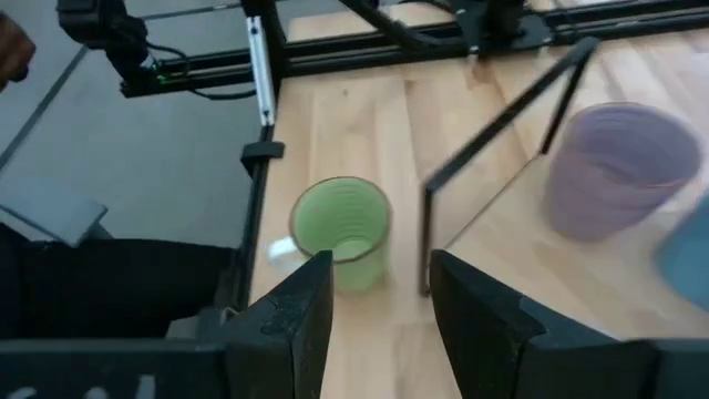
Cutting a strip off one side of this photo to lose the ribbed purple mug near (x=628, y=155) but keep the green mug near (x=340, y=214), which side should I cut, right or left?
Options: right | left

right

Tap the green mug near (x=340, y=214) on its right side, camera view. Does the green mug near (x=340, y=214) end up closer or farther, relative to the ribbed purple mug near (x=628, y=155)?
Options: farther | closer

farther

